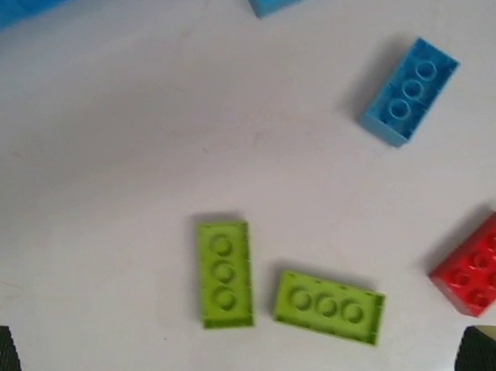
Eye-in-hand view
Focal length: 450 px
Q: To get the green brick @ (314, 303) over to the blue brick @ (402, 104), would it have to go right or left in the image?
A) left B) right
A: B
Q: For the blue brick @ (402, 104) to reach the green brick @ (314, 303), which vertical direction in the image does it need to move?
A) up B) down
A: B
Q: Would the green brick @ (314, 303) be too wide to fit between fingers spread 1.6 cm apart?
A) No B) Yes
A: B
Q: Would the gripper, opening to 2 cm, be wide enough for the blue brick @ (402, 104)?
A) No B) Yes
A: A
